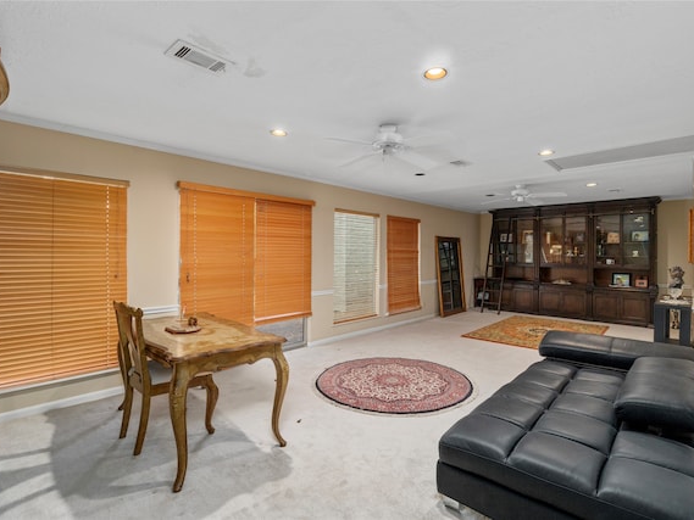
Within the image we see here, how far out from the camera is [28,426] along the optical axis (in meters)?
2.77

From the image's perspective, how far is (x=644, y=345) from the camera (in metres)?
2.80

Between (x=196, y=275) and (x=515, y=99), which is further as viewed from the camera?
(x=196, y=275)

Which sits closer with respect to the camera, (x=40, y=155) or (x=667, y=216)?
(x=40, y=155)

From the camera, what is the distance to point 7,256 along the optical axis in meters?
2.87

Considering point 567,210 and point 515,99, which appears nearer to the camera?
point 515,99

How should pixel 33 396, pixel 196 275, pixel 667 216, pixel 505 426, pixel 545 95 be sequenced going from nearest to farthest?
pixel 505 426 < pixel 545 95 < pixel 33 396 < pixel 196 275 < pixel 667 216

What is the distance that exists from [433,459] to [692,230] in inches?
173

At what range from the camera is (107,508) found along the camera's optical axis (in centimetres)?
189

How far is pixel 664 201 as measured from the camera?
663 centimetres

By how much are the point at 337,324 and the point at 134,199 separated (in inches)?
123

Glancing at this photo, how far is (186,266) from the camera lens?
3.83 metres

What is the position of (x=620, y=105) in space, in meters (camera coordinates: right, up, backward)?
(1.93, 1.09, -2.57)

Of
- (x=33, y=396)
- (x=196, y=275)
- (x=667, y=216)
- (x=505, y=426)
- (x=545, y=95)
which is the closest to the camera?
(x=505, y=426)

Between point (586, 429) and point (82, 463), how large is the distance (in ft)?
9.42

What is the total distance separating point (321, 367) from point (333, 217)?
7.13 ft

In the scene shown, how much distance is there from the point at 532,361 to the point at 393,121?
336 cm

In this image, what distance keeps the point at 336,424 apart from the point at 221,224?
97.3 inches

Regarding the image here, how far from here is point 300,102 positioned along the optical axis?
2611 millimetres

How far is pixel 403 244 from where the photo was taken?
6598 millimetres

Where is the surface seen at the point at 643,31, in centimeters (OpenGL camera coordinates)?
(140, 109, -173)

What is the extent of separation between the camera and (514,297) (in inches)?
318

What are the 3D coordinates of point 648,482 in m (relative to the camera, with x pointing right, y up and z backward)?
(1.13, -0.84, -1.36)
